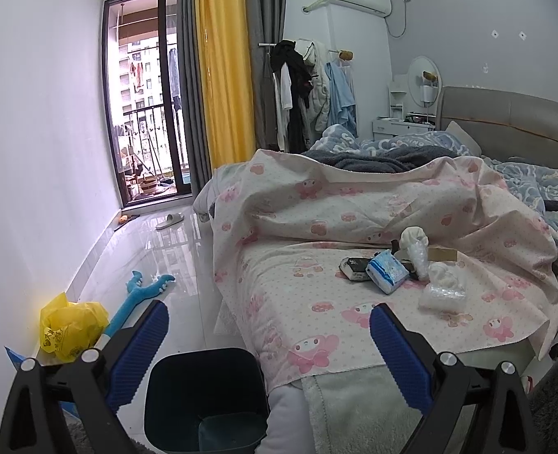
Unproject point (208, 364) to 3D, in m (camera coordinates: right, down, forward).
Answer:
(-0.145, 0.287, 0.459)

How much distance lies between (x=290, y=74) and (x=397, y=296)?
74.59 inches

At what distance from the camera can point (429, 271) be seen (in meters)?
0.323

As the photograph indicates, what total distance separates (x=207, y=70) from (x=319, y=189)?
5.784 feet

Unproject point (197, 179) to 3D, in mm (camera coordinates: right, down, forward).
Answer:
(-673, -393, 1987)

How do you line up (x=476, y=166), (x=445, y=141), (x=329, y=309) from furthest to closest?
(x=445, y=141) → (x=476, y=166) → (x=329, y=309)

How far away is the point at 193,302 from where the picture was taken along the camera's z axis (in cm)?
100.0

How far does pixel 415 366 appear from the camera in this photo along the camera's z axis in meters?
0.069

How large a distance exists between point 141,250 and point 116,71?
2.034 metres

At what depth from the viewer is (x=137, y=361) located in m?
0.074

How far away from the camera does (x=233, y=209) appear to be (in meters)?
0.516

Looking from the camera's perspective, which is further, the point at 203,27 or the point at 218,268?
the point at 203,27

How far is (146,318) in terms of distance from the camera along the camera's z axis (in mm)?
89

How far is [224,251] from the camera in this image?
1.739 feet

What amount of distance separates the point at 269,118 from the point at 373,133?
124.8 centimetres

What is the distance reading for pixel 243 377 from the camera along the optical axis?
0.481 m

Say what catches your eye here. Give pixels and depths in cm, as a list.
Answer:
- slipper (171, 220): 181.8 cm
- blue plush toy (142, 293): 100.1 cm
- yellow plastic bag (72, 330): 62.5 cm
- dark bin (204, 396): 49.7 cm

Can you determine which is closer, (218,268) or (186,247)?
(218,268)
